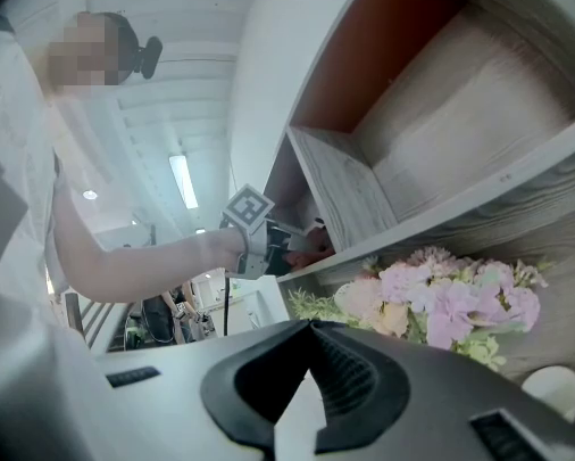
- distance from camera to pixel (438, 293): 103 mm
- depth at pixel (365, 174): 258 mm
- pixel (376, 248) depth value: 142 mm
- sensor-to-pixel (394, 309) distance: 153 mm
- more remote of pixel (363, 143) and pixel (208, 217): Pixel (208, 217)
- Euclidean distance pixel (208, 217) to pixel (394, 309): 3998 mm
